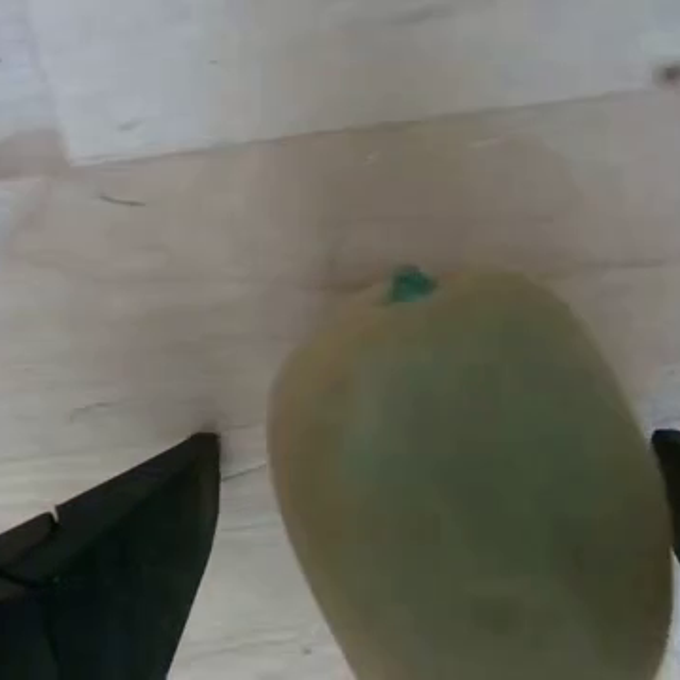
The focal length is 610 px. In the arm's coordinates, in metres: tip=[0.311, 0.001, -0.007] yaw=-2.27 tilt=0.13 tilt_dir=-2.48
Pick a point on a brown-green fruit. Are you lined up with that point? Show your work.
Brown-green fruit: at (471, 475)
Where the gripper would land: (433, 452)
Error right in the picture ≈ 0.002 m
Error up in the picture ≈ 0.006 m, ignoring height (the point only appears below the landing spot because of the viewpoint)
Picture right, in the arm's axes = (cos(yaw), sin(yaw)) = (cos(-2.27), sin(-2.27)) = (-0.644, -0.765)
Picture up, in the arm's axes = (-sin(yaw), cos(yaw)) = (0.765, -0.644)
Move = error right × picture right + error up × picture up = 0.002 × (-0.644, -0.765) + 0.006 × (0.765, -0.644) = (0.003, -0.005) m
New position = tip + move = (0.311, 0.001) + (0.003, -0.005) = (0.314, -0.004) m
Length of the move = √(0.003² + (-0.005)²) = 0.006 m
Lined up (within 0.02 m)? 0.006 < 0.02, so yes
